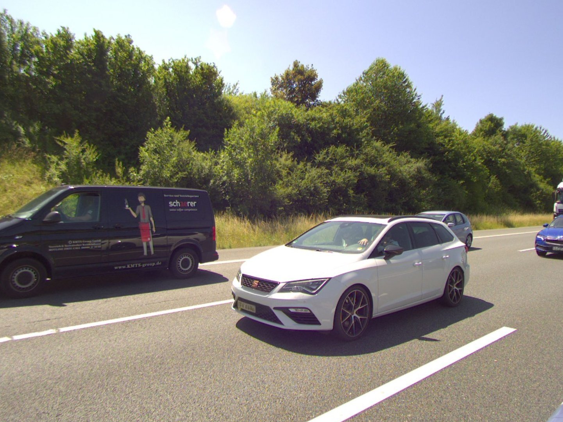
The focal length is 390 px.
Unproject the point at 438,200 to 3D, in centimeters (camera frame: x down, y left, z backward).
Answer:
(-85, -1347, -3407)

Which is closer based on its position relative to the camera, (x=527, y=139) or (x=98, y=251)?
(x=98, y=251)

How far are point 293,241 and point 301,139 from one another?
73.8 feet

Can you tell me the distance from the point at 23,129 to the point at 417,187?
85.9 feet

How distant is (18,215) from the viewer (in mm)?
6815

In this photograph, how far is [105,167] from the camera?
20394 mm

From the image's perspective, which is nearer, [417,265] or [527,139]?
[417,265]

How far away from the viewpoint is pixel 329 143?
30.3 meters

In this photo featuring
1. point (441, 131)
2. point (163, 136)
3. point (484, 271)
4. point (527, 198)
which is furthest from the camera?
point (527, 198)

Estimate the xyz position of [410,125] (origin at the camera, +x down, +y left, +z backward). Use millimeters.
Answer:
(-7168, -11221, -34383)

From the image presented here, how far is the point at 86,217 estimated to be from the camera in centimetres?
704

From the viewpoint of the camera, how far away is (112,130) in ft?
72.6

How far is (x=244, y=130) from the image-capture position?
797 inches

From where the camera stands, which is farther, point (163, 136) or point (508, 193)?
point (508, 193)

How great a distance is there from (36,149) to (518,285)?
2048cm

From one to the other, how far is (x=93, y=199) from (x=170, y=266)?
2055 mm

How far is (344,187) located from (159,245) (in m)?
19.6

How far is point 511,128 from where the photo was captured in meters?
56.9

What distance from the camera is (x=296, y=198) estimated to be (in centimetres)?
2269

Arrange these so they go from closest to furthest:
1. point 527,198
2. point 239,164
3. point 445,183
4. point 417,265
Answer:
point 417,265
point 239,164
point 445,183
point 527,198

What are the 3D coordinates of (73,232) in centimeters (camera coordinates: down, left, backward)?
(36, 370, -673)

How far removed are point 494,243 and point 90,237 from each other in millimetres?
16900

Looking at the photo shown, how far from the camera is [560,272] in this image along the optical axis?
32.3ft
